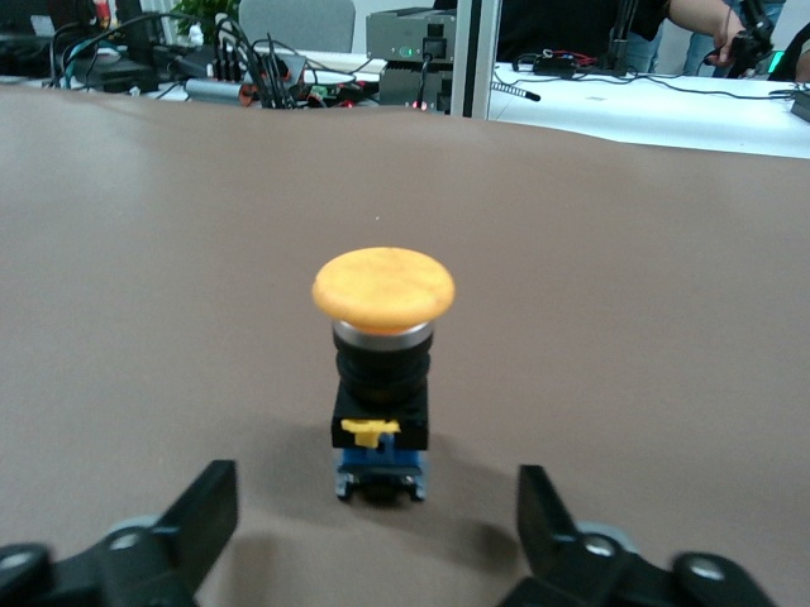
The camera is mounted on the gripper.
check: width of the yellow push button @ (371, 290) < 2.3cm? no
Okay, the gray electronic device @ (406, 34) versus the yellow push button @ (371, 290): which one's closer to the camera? the yellow push button
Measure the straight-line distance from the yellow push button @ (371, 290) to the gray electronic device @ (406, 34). 60.5cm
